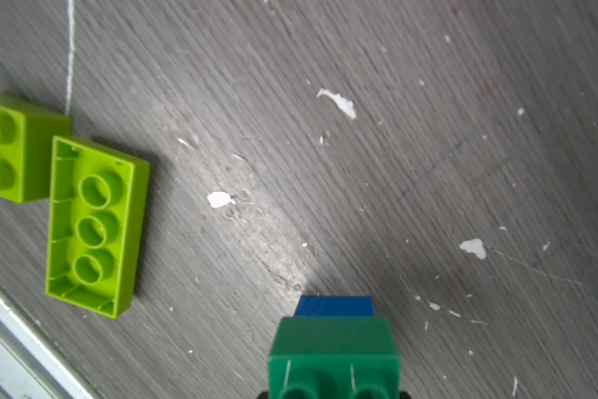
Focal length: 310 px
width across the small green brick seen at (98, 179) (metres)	0.03
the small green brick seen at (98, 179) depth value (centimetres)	12
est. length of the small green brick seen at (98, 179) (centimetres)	7
